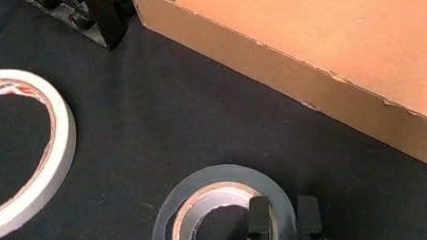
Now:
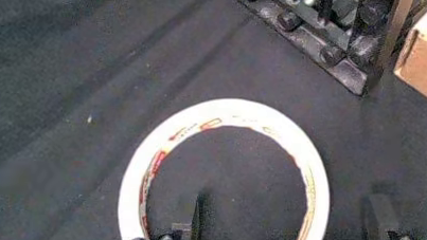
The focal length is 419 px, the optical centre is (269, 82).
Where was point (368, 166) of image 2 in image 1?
[113, 101]
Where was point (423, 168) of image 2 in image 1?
[160, 93]
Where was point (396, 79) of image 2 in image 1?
[144, 29]
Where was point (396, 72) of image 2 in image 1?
[144, 23]
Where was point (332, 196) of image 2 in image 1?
[81, 130]
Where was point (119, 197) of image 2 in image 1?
out of view
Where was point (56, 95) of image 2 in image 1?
out of view
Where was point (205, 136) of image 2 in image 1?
out of view
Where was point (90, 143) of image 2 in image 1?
out of view
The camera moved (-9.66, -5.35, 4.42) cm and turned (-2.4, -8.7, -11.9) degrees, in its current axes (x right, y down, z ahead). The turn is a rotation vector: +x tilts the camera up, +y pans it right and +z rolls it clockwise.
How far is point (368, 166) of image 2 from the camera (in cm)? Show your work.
Match in image 1: (113, 101)
Lens distortion: small
With the camera's turn undone = (113, 101) rotated by (2.4, 8.7, 11.9) degrees = (183, 58)
Shift in x = 183 - 368 = -185 px
Pixels from centre = 183 - 269 = -86 px
Depth = (focal length * move right - pixels from centre * move ahead) / shift = (419 * (-9.66) - (-86) * 4.42) / (-185) = (-4047.54 - (-380.12)) / (-185) = -3667.42 / (-185) = 19.8 cm
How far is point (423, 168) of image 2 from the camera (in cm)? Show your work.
Match in image 1: (160, 93)
Lens distortion: small
With the camera's turn undone = (160, 93) rotated by (2.4, 8.7, 11.9) degrees = (227, 60)
Shift in x = 227 - 423 = -196 px
Pixels from centre = 227 - 269 = -42 px
Depth = (focal length * move right - pixels from centre * move ahead) / shift = (419 * (-9.66) - (-42) * 4.42) / (-196) = (-4047.54 - (-185.64)) / (-196) = -3861.9 / (-196) = 19.7 cm
